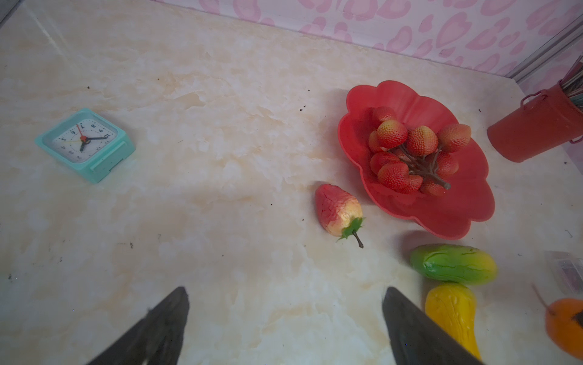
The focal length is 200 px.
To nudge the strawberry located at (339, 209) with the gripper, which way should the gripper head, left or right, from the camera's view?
right

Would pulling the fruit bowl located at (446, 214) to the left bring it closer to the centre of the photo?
yes

